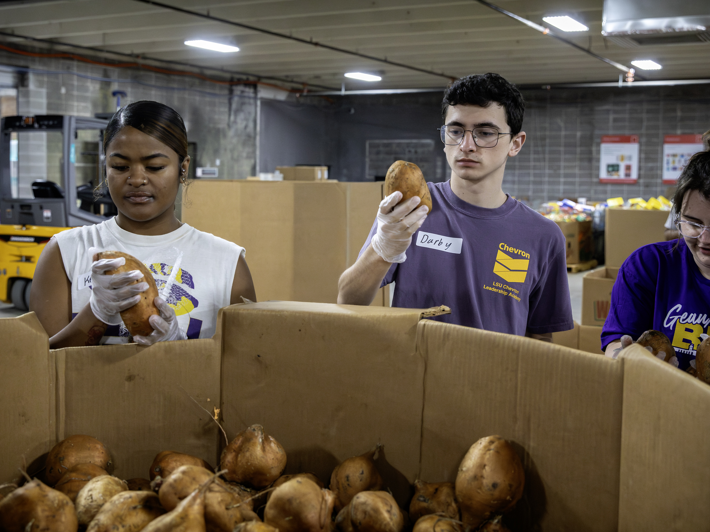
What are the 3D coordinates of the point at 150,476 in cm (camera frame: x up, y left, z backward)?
(-37, 36, -110)

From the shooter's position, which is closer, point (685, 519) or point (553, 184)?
point (685, 519)

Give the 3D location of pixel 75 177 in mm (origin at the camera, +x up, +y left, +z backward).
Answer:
(1184, 3721, -8357)

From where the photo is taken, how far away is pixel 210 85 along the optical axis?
11.8 m

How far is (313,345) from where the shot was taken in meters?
1.14

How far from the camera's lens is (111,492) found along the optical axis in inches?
39.6

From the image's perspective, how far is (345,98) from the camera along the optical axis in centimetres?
1475

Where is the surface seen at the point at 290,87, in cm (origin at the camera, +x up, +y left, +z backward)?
(384, 138, -1334)

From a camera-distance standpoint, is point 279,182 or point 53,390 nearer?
point 53,390

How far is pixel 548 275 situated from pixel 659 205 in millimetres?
7082

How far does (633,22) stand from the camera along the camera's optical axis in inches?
175

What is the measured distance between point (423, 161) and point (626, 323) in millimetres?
12702

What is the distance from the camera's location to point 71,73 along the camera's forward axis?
9.18m

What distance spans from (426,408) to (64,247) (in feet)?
3.15

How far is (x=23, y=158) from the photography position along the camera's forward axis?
873 centimetres

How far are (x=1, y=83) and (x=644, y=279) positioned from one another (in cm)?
926

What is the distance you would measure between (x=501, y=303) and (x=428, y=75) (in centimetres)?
1060

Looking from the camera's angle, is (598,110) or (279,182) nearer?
(279,182)

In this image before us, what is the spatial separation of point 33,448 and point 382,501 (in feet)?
2.07

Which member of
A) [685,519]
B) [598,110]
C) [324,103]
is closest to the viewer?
[685,519]

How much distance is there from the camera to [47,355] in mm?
1103

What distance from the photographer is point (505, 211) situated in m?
1.67

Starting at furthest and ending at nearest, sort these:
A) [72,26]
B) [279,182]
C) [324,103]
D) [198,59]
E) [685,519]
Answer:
[324,103], [198,59], [72,26], [279,182], [685,519]
